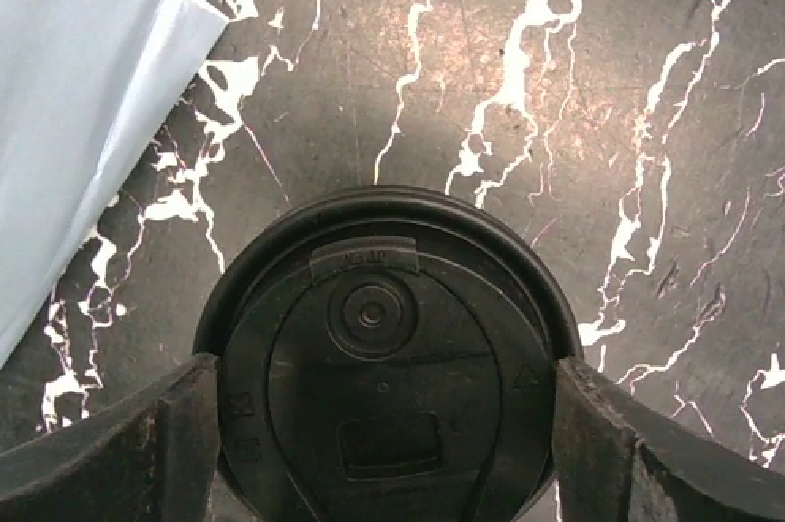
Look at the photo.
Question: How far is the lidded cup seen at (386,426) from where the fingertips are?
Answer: about 1.2 centimetres

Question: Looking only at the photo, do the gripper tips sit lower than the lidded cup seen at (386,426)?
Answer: no

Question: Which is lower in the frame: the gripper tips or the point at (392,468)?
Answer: the point at (392,468)

